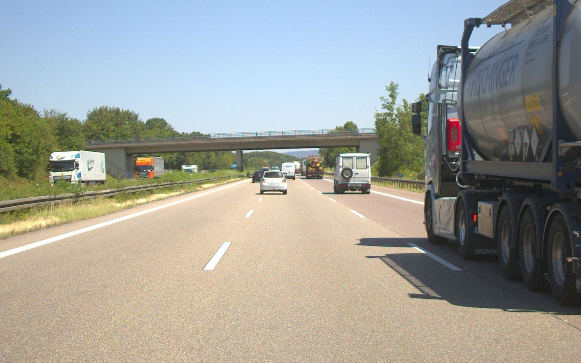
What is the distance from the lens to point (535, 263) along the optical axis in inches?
525

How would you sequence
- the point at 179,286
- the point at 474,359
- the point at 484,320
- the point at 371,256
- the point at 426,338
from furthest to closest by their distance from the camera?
the point at 371,256, the point at 179,286, the point at 484,320, the point at 426,338, the point at 474,359

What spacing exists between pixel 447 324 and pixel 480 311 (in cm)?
113

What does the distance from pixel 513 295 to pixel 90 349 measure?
5.98 meters

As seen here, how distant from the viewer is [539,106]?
12.7 metres

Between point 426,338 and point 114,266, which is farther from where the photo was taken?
point 114,266

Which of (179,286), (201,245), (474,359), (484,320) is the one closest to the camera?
(474,359)

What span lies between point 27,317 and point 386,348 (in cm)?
405

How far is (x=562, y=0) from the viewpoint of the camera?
571 inches

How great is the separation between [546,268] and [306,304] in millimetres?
3040

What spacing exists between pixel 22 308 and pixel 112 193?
106ft

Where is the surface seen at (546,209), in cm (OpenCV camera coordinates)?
(316, 38, 1266)

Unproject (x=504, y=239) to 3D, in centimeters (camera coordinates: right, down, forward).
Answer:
(333, 95, 1596)

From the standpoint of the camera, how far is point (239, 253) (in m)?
19.2

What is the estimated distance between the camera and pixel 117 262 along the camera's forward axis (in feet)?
57.3

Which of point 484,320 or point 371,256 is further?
point 371,256

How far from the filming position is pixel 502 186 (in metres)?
16.3

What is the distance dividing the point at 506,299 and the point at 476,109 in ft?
24.5

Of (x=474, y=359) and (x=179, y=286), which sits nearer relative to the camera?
(x=474, y=359)

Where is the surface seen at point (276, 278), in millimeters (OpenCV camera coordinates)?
(-168, 1432, 14827)

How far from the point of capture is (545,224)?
1253cm

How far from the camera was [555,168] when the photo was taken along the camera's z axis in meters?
12.0

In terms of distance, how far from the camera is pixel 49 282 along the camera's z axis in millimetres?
14303
